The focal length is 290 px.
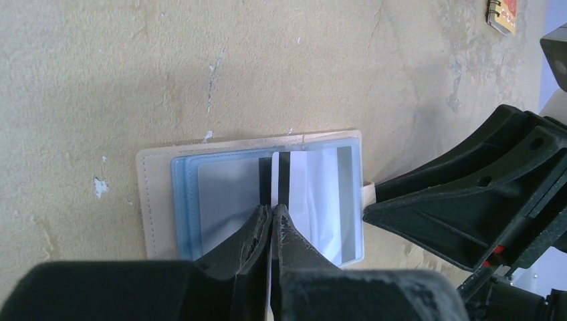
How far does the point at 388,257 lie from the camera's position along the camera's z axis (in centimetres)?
27.1

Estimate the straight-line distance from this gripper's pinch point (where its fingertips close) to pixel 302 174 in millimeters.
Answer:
36

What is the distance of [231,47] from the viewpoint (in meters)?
0.156

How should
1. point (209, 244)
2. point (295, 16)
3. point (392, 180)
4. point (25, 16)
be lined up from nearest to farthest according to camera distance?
point (25, 16)
point (209, 244)
point (295, 16)
point (392, 180)

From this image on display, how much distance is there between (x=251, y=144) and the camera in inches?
6.64

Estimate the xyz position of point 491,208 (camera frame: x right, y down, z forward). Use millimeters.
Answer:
(128, 29, 179)

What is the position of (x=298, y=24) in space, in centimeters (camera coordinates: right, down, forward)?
(0.7, -8.8, 18.1)

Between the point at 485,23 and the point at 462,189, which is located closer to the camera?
the point at 462,189

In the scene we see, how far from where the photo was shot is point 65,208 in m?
0.118

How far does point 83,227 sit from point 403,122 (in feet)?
0.814

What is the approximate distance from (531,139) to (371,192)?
4.03 inches

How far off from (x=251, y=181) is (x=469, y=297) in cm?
38.8

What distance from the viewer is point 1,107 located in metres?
0.104

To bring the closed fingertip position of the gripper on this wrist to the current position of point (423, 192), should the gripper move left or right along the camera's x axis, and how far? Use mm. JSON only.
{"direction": "right", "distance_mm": 100}

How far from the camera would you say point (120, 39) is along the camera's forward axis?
124 mm

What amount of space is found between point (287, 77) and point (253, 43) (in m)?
0.030

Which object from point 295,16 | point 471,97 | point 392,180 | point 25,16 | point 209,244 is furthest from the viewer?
point 471,97

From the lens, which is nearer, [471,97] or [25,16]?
[25,16]

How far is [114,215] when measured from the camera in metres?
0.130

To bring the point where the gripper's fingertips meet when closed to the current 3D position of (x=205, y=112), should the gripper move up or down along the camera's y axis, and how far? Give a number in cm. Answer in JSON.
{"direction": "up", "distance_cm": 5.2}

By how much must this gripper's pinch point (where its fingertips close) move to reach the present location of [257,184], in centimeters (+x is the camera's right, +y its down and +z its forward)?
(-1.0, -1.2, 2.3)

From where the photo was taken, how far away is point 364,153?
23.3 cm

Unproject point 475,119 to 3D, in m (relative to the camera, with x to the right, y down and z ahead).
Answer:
(0.237, -0.056, 0.360)

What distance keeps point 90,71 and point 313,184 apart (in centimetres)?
13.3

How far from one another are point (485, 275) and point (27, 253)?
0.514 metres

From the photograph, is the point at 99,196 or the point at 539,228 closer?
the point at 99,196

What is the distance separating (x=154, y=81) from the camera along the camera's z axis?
0.134 m
